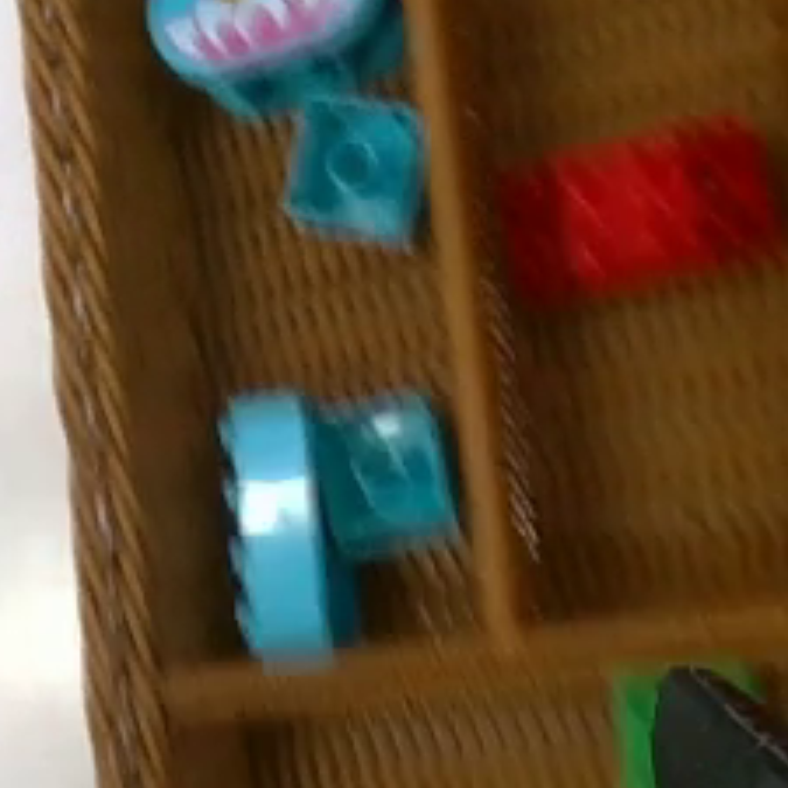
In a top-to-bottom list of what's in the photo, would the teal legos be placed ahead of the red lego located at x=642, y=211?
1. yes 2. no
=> 2
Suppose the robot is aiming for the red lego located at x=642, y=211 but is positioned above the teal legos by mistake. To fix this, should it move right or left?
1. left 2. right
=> 2
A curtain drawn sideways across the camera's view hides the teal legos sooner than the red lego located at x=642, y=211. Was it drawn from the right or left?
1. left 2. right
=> 1
